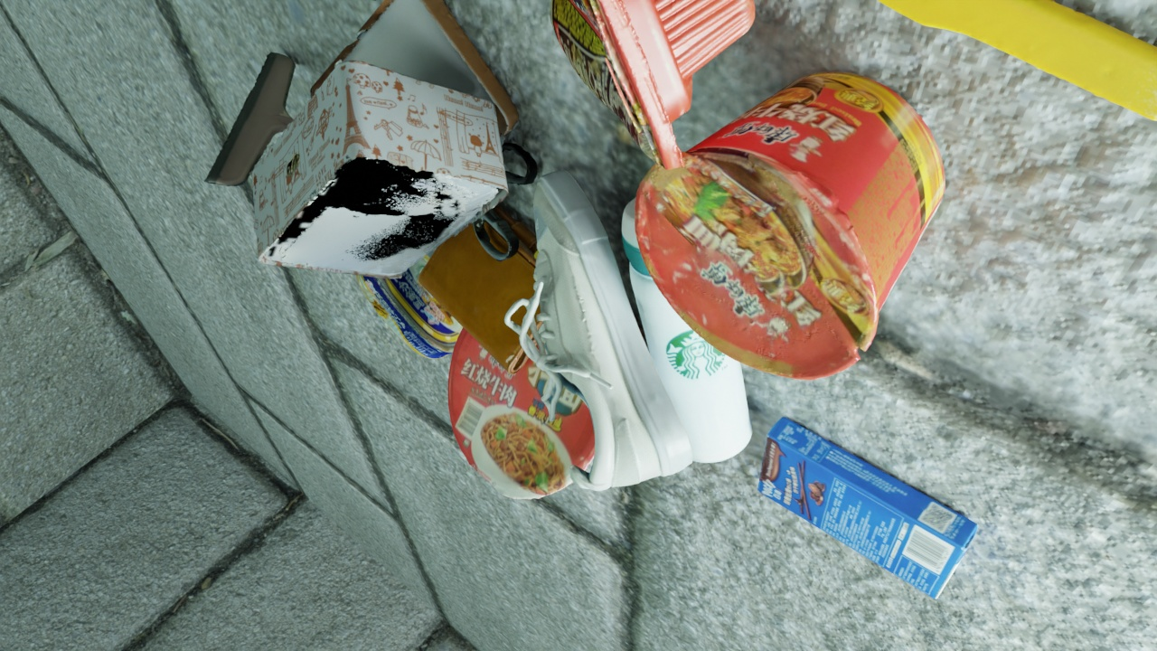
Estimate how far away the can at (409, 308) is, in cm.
90.1
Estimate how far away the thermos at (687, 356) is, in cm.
59.9
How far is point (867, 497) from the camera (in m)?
0.62
